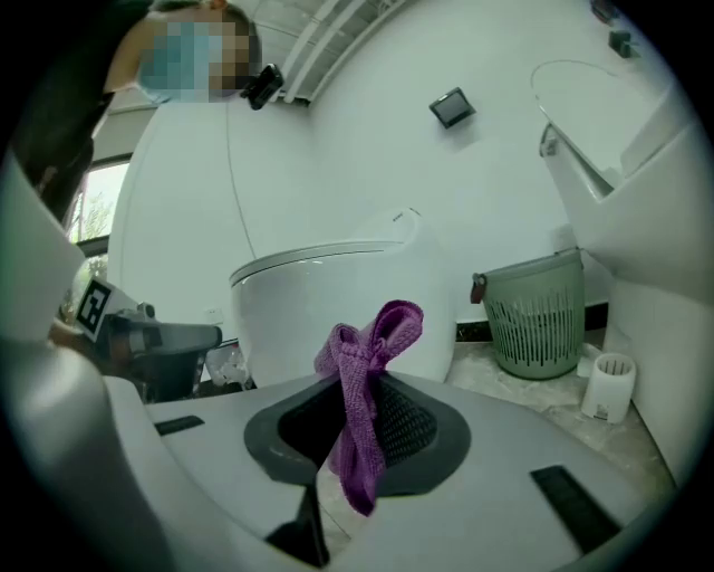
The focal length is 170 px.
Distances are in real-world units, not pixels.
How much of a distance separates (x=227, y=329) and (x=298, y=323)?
835mm

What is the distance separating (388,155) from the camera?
2.846 ft

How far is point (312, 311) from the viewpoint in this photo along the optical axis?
0.805 feet

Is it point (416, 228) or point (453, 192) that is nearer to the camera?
point (416, 228)

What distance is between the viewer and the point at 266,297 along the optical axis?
0.769ft

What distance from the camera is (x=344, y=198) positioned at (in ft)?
4.045

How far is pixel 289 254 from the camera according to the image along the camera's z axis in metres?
0.238

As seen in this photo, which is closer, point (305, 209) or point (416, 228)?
point (416, 228)

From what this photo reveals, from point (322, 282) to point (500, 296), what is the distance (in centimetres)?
44.6

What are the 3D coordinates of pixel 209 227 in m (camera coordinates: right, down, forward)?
(-0.890, -0.357, 0.769)

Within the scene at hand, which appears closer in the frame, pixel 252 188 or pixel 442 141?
pixel 442 141

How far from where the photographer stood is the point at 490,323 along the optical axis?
449mm

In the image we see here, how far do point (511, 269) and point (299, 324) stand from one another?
1.548ft

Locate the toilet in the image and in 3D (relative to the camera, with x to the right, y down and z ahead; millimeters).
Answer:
(335, 302), at (-37, 23, 257)

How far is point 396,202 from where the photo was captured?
0.908m

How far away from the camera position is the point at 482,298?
1.411 feet

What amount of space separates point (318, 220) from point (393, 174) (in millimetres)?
671

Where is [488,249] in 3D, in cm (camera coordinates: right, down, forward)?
(54.4, -16.1, 60.3)
